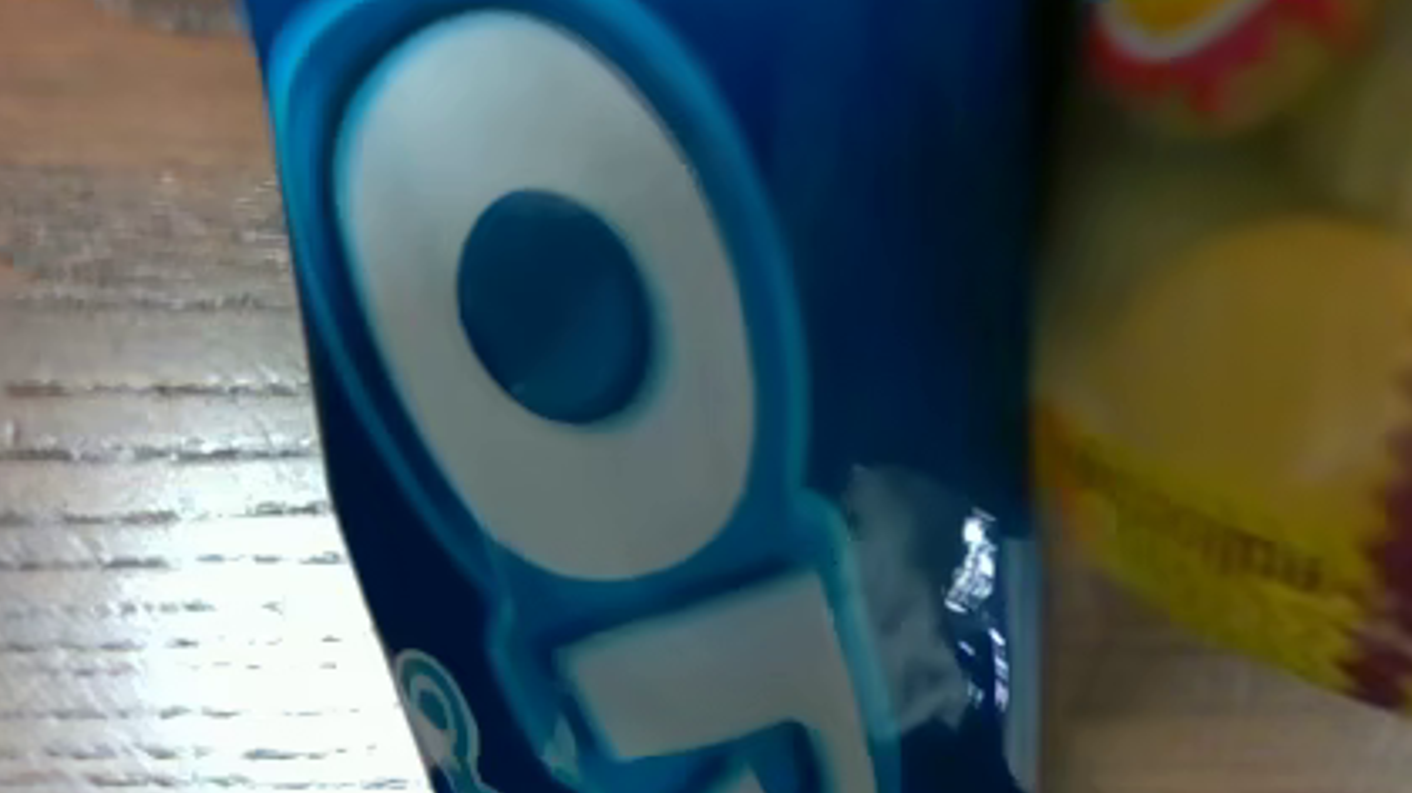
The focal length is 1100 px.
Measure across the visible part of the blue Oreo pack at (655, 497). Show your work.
Real size ≈ 4.4 cm
Edge pixels: (336, 504), (1018, 490)
Size in pixels = √((1018 − 336)² + (504 − 490)²) = 682 px
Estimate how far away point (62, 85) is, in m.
0.08
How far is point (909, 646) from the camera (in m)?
0.07
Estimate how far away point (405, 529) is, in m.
0.07
